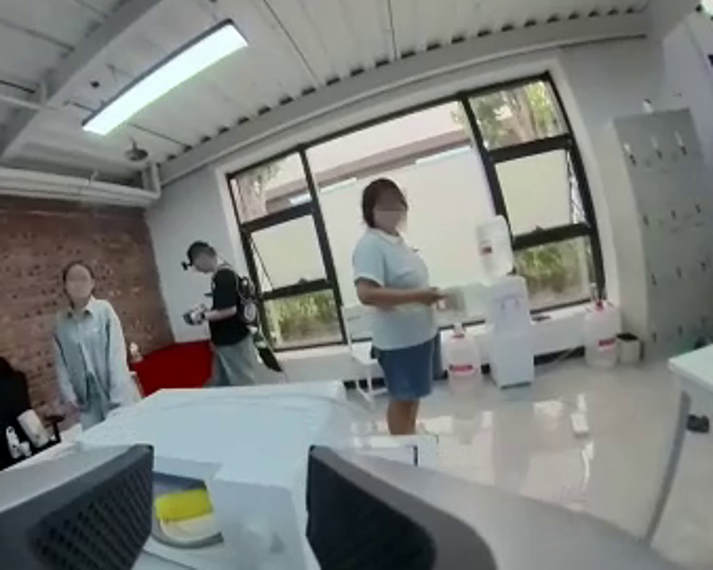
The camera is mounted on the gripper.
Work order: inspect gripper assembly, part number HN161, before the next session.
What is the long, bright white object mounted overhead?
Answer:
It is a ceiling light fixture.
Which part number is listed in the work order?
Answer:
HN161
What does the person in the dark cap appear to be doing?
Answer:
The person appears to be looking down at something held in the hands.
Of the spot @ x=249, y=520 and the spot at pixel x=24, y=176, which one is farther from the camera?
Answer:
The spot at pixel x=24, y=176.
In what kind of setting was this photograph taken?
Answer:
An indoor room with large windows
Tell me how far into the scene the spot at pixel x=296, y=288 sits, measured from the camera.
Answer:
11.8 feet.
